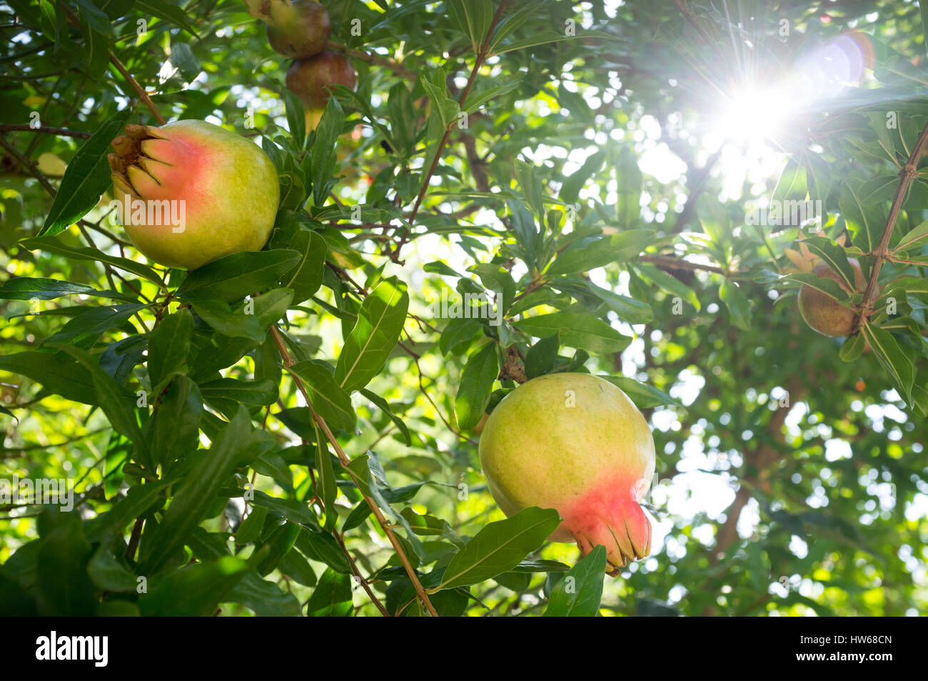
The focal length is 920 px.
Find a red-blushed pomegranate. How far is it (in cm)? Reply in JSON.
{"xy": [575, 461], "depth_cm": 42.4}
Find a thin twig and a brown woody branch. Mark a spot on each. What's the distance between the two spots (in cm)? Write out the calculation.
Thin twig: pixel (138, 89), depth: about 43.5 cm
Brown woody branch: pixel (355, 477), depth: about 40.3 cm
Gap in the image plane: about 20.9 cm
Depth gap = 43.5 - 40.3 = 3.2 cm
Straight-line distance = sqrt(gap in the image plane^2 + depth gap^2) = sqrt(20.9^2 + 3.2^2) = 21.1 cm
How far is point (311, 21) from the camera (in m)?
0.63
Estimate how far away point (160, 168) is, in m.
0.40
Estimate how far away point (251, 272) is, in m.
0.40
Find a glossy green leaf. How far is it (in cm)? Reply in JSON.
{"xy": [500, 547], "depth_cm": 40.4}
